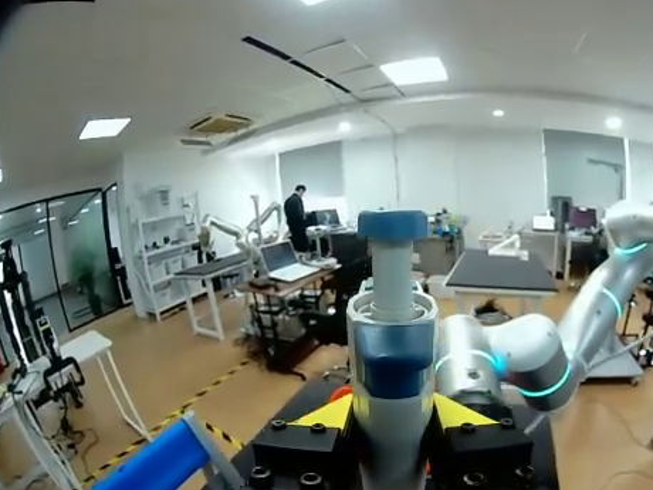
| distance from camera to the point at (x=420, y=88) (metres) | 3.19 |
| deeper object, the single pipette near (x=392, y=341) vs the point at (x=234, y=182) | point at (x=234, y=182) |
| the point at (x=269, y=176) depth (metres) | 6.62 |
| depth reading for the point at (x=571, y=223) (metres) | 3.67 |
